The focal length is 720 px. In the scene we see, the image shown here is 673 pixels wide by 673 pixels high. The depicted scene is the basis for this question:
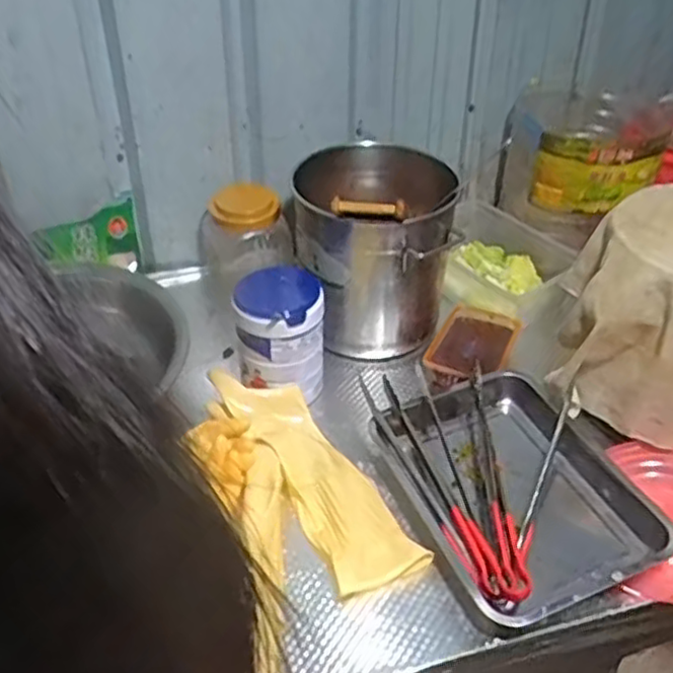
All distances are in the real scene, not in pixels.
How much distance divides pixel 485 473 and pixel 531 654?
8.90 inches

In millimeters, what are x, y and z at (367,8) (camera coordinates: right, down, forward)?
(50, -527, 1152)

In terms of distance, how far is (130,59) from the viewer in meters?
1.061

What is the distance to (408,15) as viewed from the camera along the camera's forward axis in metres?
1.203

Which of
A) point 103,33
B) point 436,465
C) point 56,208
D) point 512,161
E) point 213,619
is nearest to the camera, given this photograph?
point 213,619

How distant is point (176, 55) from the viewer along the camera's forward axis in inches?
42.55

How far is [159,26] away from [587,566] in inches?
36.72

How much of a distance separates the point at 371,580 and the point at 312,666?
11.2cm

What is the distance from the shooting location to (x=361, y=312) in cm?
110.4

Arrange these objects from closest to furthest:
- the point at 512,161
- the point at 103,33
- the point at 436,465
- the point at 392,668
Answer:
the point at 392,668, the point at 436,465, the point at 103,33, the point at 512,161

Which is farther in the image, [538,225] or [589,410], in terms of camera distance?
[538,225]

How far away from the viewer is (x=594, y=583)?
810mm

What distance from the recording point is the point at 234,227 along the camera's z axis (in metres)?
1.146

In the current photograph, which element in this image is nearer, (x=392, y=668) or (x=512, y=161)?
(x=392, y=668)

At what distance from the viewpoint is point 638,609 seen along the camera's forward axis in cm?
81.1

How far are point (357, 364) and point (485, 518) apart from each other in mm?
342

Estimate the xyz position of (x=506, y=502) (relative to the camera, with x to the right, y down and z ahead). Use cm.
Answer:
(21.5, 21.0, 90.7)

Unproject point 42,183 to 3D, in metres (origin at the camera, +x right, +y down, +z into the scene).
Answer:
(-0.462, -0.239, 1.125)

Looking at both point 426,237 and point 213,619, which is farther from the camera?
point 426,237

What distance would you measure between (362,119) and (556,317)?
478mm

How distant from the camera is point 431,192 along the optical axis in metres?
1.175

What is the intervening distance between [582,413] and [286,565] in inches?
17.83

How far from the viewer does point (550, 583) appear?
838 mm
